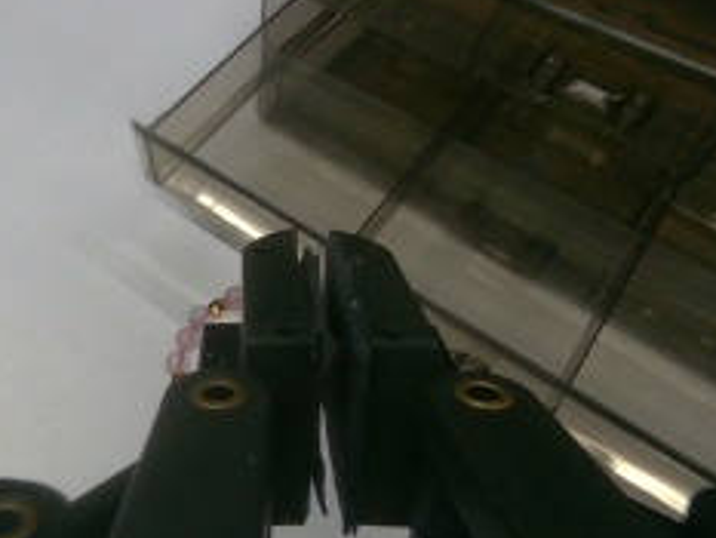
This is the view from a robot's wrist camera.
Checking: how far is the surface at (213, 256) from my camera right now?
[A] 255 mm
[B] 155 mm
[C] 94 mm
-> [A] 255 mm
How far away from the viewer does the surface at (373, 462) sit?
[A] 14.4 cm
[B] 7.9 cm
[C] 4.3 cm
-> [B] 7.9 cm
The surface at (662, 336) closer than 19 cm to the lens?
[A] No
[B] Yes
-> [A] No
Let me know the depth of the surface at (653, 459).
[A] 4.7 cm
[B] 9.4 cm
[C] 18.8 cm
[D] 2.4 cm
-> [C] 18.8 cm
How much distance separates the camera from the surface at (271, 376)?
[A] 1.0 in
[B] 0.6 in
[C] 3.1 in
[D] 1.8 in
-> [C] 3.1 in
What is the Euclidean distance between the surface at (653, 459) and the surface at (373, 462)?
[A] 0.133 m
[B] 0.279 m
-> [A] 0.133 m
